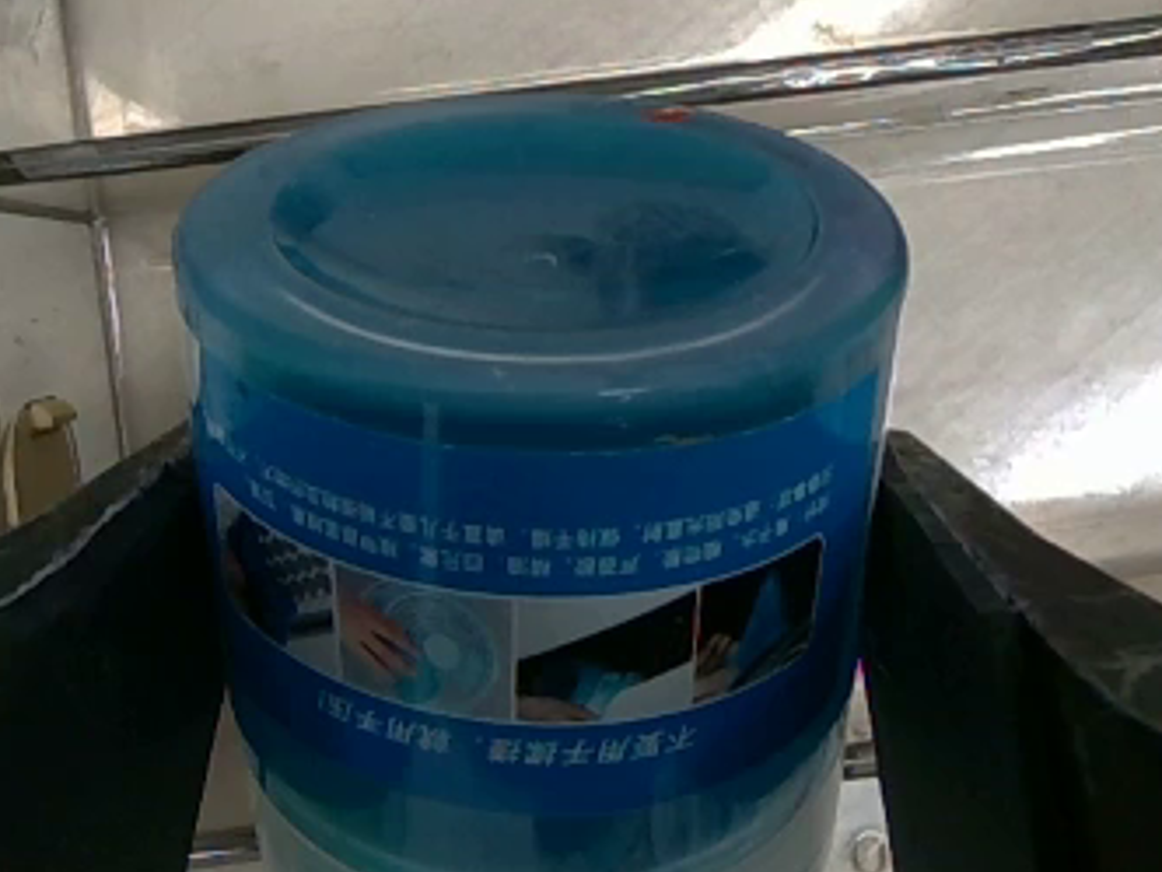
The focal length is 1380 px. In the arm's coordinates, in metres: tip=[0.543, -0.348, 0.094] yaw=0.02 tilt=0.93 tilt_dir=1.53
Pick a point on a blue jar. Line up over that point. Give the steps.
Blue jar: pixel (544, 358)
Spot straight below the gripper: (551, 458)
Offset right in the image ~ -0.002 m
Offset up in the image ~ 0.011 m
Image right, in the arm's axes = (cos(yaw), sin(yaw)) = (cos(0.02), sin(0.02)) = (1.000, 0.020)
Image up, in the arm's axes = (-sin(yaw), cos(yaw)) = (-0.020, 1.000)
Move = offset right * image right + offset up * image up = -0.002 * (1.000, 0.020) + 0.011 * (-0.020, 1.000) = (-0.002, 0.011) m
Goal = tip + move = (0.543, -0.348) + (-0.002, 0.011) = (0.541, -0.337) m
Length of the move = sqrt((-0.002)**2 + 0.011**2) = 0.011 m
Already lined up (within 0.02 m)? 0.011 < 0.02, so yes
